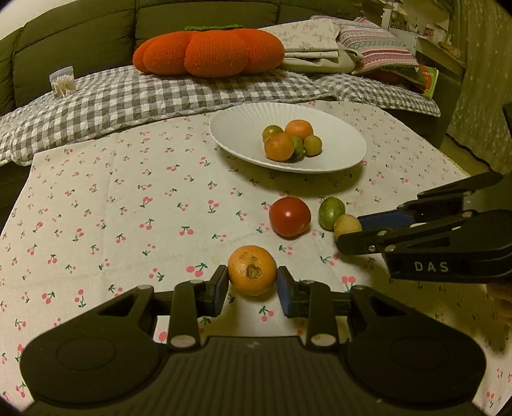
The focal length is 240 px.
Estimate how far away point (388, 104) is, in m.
0.569
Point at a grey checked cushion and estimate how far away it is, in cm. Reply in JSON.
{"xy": [347, 87], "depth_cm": 53.8}
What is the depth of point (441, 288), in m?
0.172
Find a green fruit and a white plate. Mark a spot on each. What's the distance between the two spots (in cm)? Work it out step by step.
Green fruit: pixel (331, 208), depth: about 21.9 cm
White plate: pixel (237, 127), depth: about 32.1 cm
Gap across the image: about 15.2 cm
Depth gap = 32.1 - 21.9 = 10.2 cm
Total distance = sqrt(gap across the image^2 + depth gap^2) = sqrt(15.2^2 + 10.2^2) = 18.3 cm
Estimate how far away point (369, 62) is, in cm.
58.0
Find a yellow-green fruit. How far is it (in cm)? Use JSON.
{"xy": [312, 142], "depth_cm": 29.8}
